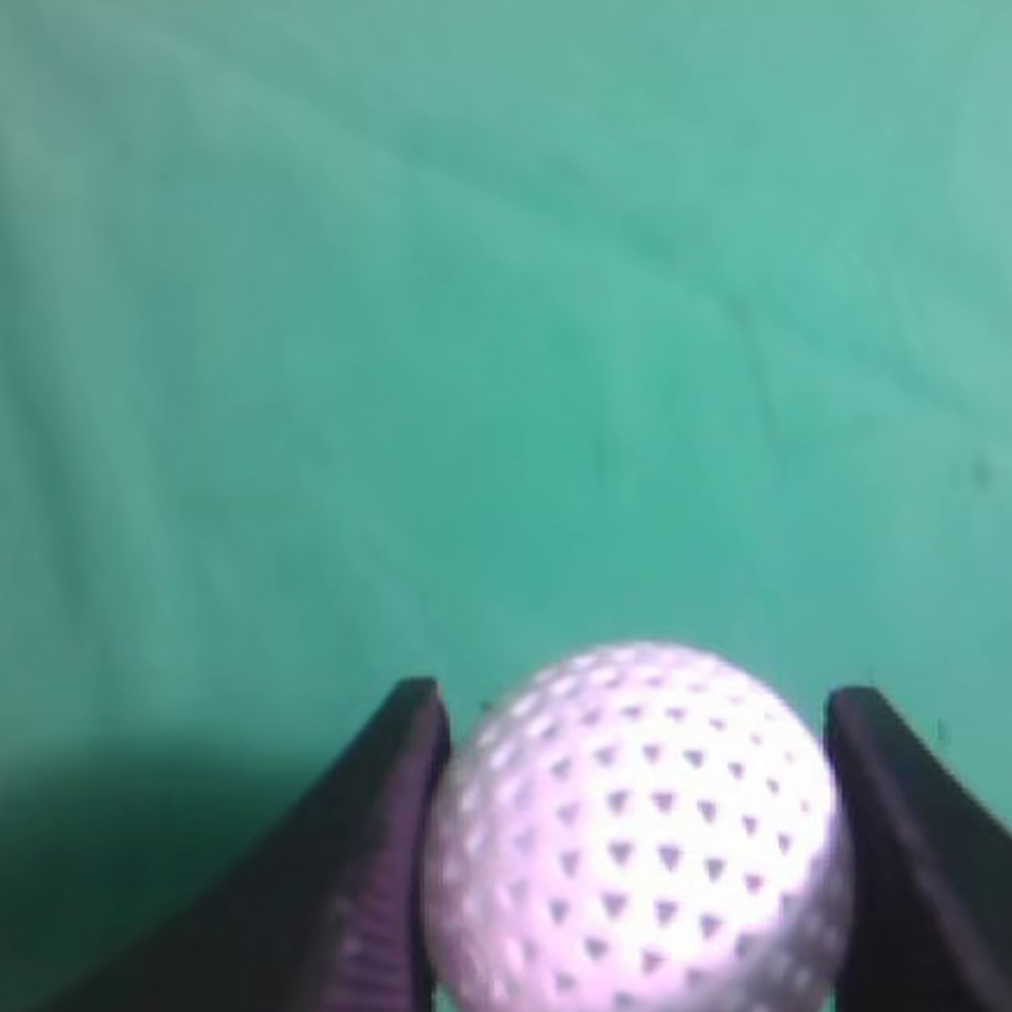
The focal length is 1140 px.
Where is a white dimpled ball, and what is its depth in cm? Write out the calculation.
Location: (637, 866)
Edge pixels: (427, 839), (847, 839)
Size in the image = 847 - 427 = 420 px
True size ≈ 3.5 cm
Depth = focal length * true size / size in the image = 1140 * 3.5 / 420 = 9.5 cm
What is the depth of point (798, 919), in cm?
9.1
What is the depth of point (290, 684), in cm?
24.6
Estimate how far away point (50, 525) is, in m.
0.248
